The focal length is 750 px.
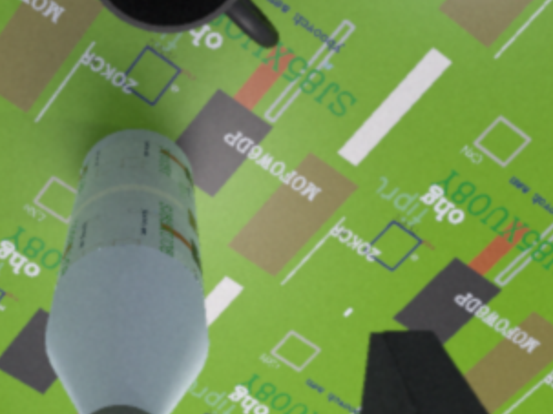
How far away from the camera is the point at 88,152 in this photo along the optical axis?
1.394 ft

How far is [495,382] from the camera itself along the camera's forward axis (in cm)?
54.2

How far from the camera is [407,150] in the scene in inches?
17.83

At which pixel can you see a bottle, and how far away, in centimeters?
(128, 310), 28.5 centimeters

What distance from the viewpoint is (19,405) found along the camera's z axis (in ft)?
1.651

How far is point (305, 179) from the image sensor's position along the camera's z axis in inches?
17.82
